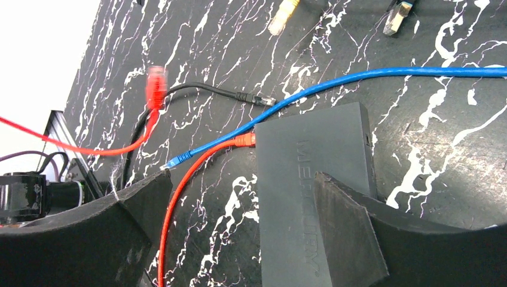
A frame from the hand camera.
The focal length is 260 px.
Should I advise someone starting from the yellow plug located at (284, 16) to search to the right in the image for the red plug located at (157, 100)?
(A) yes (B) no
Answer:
B
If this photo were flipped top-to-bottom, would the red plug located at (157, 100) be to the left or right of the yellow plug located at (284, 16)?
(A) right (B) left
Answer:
B
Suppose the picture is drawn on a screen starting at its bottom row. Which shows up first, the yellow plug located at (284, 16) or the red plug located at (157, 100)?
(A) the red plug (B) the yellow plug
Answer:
A
